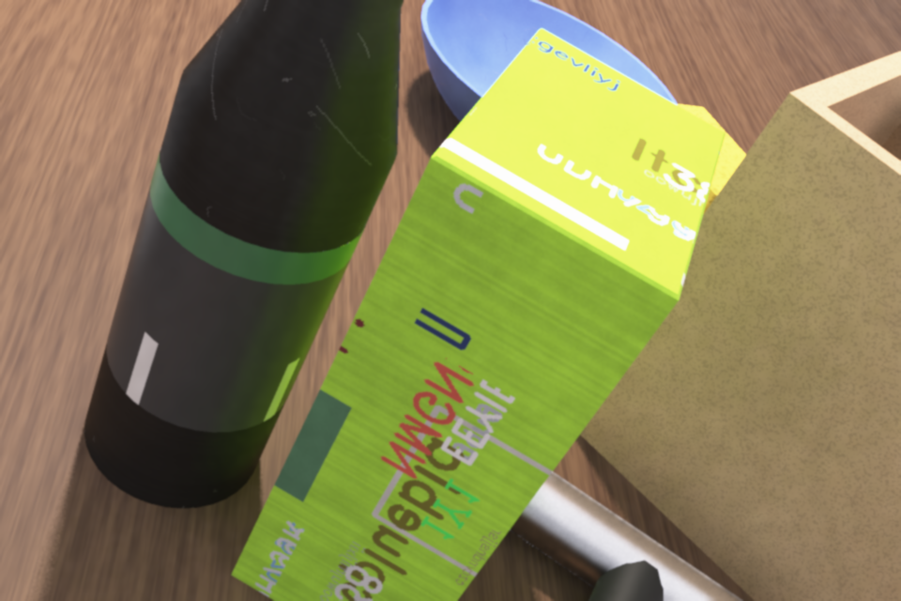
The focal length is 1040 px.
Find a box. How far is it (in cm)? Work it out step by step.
Position in the image: (488, 331)
Edges: (367, 291), (590, 418)
Apparent span = √((590 - 367)² + (418 - 291)²) = 257 px
Actual span ≈ 6.2 cm
Distance = focal length · actual span / apparent span = 1040 · 6.2 / 257 = 25.1 cm
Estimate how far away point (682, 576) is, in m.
0.370
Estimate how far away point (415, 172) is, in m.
0.543
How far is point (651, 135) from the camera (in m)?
0.280
